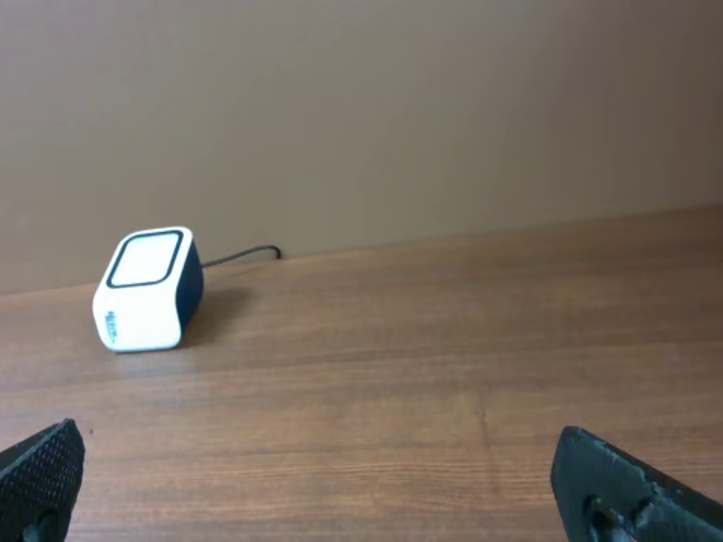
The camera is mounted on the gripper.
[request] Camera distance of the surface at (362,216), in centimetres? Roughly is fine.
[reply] Estimated at 62 centimetres.
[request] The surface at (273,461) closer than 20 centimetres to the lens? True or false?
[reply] False.
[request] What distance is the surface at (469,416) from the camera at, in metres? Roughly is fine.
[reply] Estimated at 0.35 metres.
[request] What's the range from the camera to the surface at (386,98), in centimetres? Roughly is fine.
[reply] It's roughly 56 centimetres from the lens.
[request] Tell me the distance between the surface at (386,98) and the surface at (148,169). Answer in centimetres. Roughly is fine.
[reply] 30 centimetres or so.
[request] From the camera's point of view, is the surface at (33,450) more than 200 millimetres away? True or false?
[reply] False.
